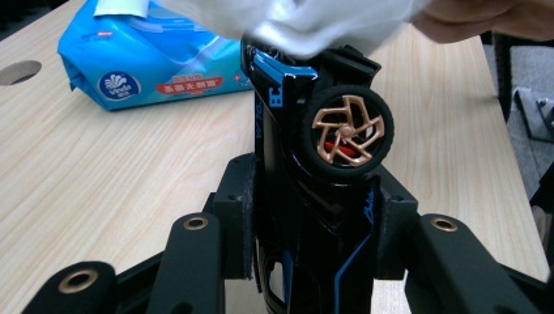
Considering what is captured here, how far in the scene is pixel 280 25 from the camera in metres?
0.080

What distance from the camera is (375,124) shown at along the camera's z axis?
76 millimetres

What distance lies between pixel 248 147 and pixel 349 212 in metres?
0.173

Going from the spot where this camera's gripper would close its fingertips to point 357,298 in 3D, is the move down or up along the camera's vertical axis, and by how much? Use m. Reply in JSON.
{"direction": "down", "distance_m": 0.034}

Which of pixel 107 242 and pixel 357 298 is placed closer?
pixel 357 298

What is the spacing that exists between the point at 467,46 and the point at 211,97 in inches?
11.65

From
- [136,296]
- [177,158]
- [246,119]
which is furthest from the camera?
[246,119]

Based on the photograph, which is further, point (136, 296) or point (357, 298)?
point (357, 298)

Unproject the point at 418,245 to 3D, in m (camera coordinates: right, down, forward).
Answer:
(0.034, 0.021, 0.068)

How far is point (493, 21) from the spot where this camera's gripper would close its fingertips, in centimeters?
15.3

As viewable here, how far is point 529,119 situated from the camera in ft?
3.760

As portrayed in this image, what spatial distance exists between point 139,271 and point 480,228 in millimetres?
212

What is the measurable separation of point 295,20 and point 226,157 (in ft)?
0.555

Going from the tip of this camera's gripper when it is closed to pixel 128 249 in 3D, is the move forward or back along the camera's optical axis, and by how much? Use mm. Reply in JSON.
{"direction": "forward", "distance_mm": 78}

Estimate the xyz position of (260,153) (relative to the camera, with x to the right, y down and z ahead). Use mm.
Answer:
(-6, -1, 97)

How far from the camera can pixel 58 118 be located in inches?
10.91

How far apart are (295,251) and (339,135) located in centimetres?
3.6

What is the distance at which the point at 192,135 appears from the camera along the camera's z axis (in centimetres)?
25.4

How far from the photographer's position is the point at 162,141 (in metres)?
0.252

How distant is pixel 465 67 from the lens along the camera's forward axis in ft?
0.985

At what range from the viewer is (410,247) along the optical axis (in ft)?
0.239

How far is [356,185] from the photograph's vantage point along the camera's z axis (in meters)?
0.077

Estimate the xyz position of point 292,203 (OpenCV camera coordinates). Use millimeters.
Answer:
(4, 13, 81)

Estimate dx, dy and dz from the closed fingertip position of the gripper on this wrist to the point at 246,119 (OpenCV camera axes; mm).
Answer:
(-38, -42, 150)

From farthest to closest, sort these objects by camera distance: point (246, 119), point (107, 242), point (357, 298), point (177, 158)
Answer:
point (246, 119), point (177, 158), point (107, 242), point (357, 298)

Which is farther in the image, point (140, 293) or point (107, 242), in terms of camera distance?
point (107, 242)

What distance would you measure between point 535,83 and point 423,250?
1754mm
